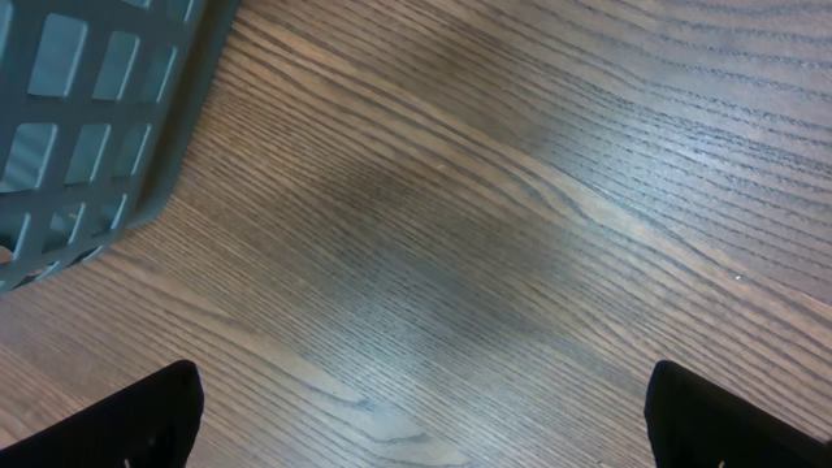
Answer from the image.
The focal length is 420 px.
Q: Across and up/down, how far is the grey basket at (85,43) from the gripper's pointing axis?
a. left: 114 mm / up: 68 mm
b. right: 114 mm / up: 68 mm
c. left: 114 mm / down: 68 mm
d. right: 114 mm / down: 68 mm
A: a
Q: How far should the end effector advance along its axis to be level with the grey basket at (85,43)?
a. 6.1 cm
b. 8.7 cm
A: b
